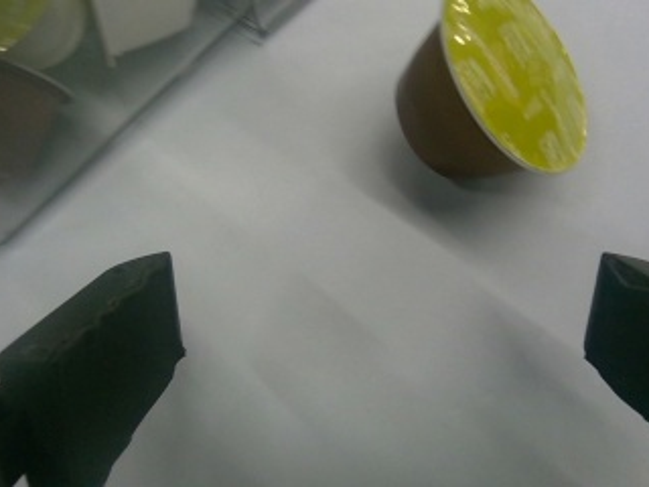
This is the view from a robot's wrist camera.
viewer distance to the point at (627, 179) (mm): 129
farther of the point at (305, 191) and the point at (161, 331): point at (305, 191)
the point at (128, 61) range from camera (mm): 158
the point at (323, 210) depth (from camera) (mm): 132
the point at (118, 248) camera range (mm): 131
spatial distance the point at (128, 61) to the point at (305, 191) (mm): 83
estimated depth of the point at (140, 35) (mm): 130
